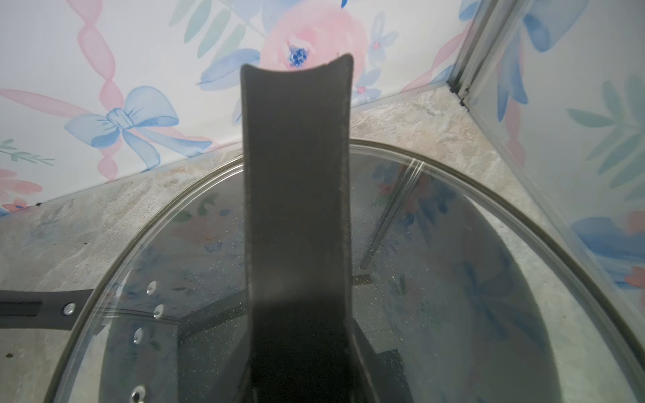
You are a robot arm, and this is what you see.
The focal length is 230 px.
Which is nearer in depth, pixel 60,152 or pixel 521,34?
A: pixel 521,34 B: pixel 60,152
A

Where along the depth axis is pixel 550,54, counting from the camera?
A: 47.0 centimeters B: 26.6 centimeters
B

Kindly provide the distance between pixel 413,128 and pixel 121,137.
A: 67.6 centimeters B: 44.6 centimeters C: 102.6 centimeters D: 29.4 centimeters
B

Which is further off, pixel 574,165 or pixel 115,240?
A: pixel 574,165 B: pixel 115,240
B

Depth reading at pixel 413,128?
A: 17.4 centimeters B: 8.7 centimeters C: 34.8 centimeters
C

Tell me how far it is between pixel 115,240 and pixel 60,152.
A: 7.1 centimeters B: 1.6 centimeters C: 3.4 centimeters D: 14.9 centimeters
D

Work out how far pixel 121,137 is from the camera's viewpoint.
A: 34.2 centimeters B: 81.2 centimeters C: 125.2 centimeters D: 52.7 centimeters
A

